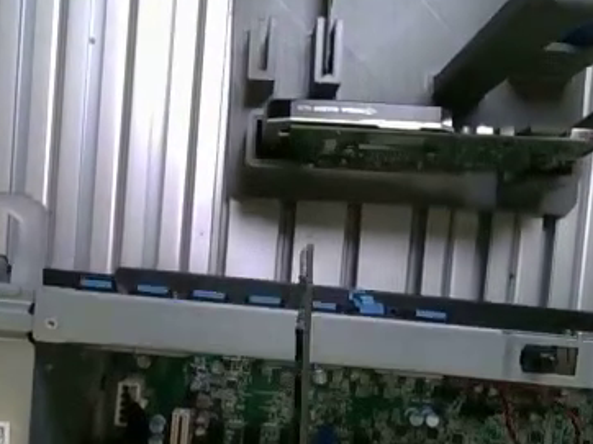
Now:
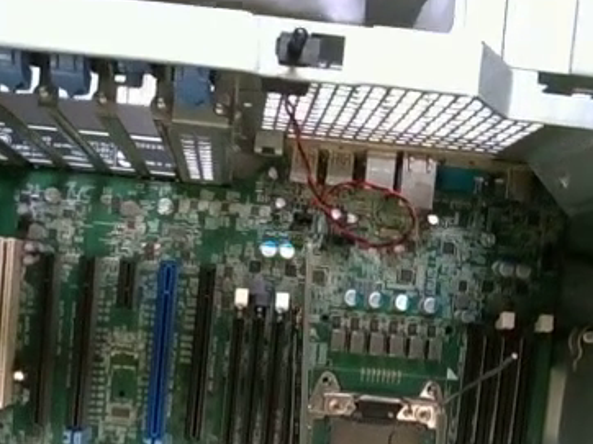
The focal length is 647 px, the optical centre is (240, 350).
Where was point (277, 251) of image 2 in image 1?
[424, 421]
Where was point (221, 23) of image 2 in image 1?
[477, 339]
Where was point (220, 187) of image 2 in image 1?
hidden
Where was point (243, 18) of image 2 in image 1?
[493, 336]
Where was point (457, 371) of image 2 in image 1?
out of view
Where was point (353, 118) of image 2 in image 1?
hidden
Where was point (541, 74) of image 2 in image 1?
out of view
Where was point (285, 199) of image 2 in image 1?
hidden
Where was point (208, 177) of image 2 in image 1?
hidden
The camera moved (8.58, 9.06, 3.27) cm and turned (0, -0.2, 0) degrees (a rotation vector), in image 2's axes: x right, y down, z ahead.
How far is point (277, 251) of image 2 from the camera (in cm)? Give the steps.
Match in image 1: (424, 421)
Lens distortion: small
Without the rotation = (424, 421) rotated by (0, 0.2, 0) degrees = (426, 421)
Disparity in y = 421 - 251 = 170 px
Pixels from centre = 421 - 350 = 71 px
Depth = (focal length × move down - pixels from centre × move ahead) / disparity = (647 × 9.06 - 71 × 3.27) / 170 = (5861.82 - 232.17) / 170 = 5629.65 / 170 = 33.1 cm
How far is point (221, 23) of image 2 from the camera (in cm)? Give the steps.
Match in image 1: (477, 339)
Lens distortion: small
Without the rotation = (477, 339) rotated by (0, 0.2, 0) degrees = (480, 339)
Disparity in y = 339 - 23 = 316 px
Pixels from centre = 339 - 350 = -11 px
Depth = (focal length × move down - pixels from centre × move ahead) / disparity = (647 × 9.06 - (-11) × 3.27) / 316 = (5861.82 - (-35.97)) / 316 = 5897.79 / 316 = 18.7 cm
